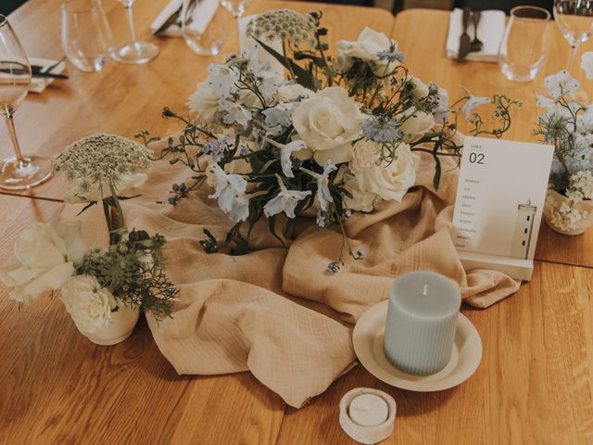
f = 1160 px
For my lab report, what is the width of the table number card located at (501, 204), in m? Answer: around 0.10 m
The white saucer located at (408, 381) vs the wine glass located at (516, 46): which is larger in real life? Answer: the white saucer
Before I go further, how long is the table number card located at (501, 204), in m? Answer: around 0.15 m
Would you say the pale blue candle located at (422, 323) is wider than 0.17 m? Answer: no
